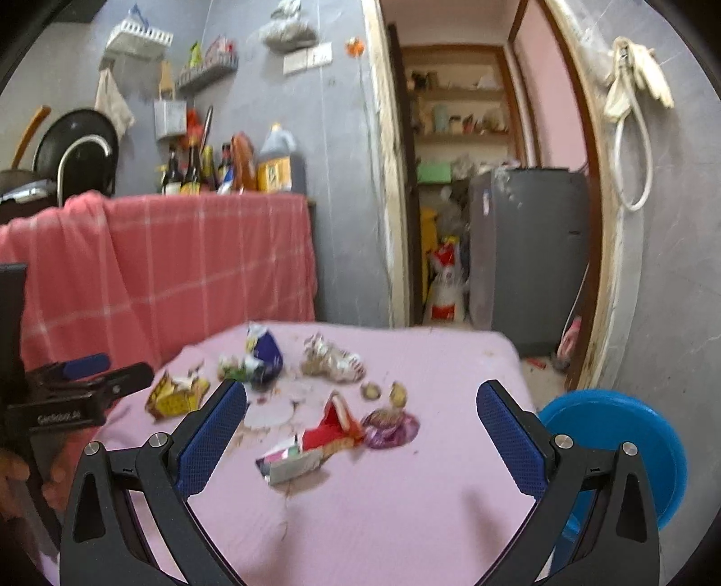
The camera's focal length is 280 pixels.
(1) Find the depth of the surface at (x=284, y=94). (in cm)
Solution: 69.9
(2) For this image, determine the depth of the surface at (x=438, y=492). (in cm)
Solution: 14.2
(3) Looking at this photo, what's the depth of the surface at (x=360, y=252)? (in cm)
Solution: 80.6
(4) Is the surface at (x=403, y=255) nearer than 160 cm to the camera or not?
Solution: Yes.
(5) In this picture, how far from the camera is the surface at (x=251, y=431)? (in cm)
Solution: 20.4
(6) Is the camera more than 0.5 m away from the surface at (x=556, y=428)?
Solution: No.
